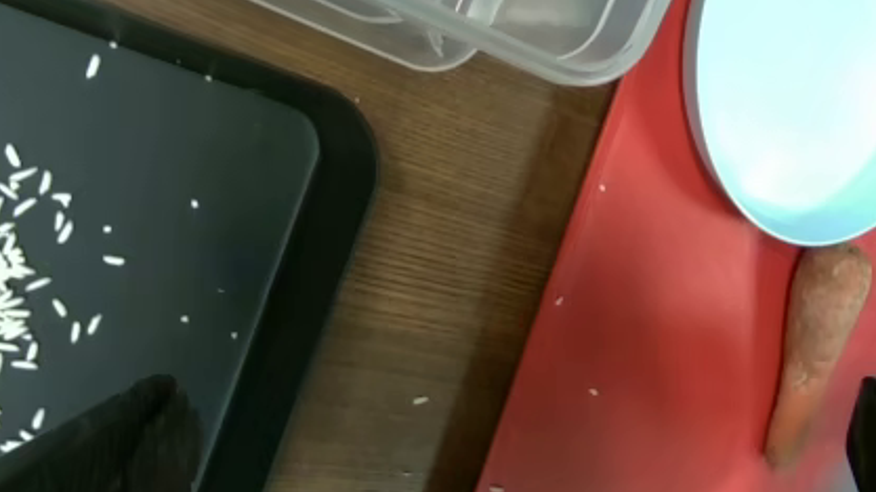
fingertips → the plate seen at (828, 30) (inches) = 11.5
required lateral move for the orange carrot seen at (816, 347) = right
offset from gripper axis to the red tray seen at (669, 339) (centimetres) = 6.8 right / 13.9 down
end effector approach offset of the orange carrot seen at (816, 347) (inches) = 7.6
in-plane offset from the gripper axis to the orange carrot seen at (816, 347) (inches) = 5.7 right / 6.1 down
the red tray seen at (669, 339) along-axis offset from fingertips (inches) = 7.1
